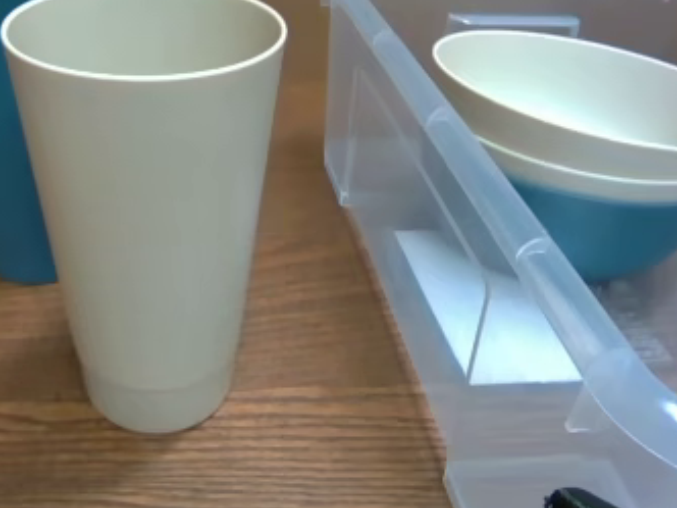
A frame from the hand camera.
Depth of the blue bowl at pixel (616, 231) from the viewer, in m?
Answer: ~0.35 m.
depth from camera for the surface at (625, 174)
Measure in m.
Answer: ~0.32 m.
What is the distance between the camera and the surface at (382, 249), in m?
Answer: ~0.37 m.
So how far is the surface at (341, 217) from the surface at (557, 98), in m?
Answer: ~0.16 m.
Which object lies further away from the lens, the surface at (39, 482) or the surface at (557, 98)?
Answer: The surface at (557, 98).
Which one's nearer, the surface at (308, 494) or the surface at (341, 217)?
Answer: The surface at (308, 494).
